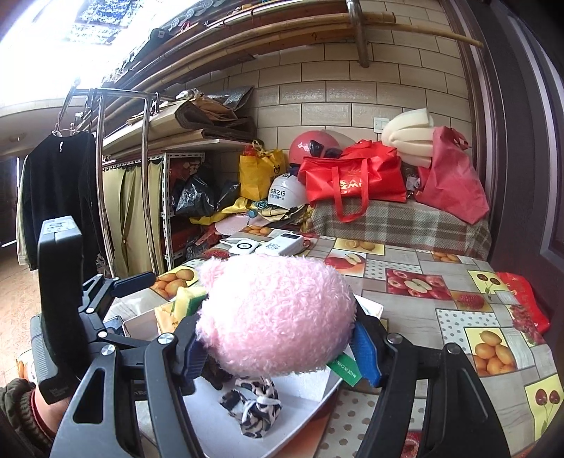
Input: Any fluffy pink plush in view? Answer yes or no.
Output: yes
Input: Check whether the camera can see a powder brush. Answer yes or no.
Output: no
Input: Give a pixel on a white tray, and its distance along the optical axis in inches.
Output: (303, 398), 8 inches
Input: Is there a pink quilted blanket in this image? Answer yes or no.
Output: no
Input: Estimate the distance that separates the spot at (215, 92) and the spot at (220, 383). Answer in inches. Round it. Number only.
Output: 63
